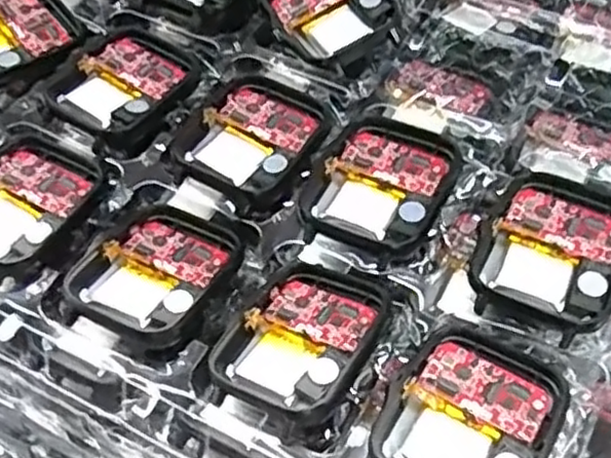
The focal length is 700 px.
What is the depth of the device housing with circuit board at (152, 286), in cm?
19.7
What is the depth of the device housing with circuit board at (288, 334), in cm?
18.2
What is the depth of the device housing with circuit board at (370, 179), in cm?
20.1
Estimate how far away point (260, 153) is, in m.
0.21
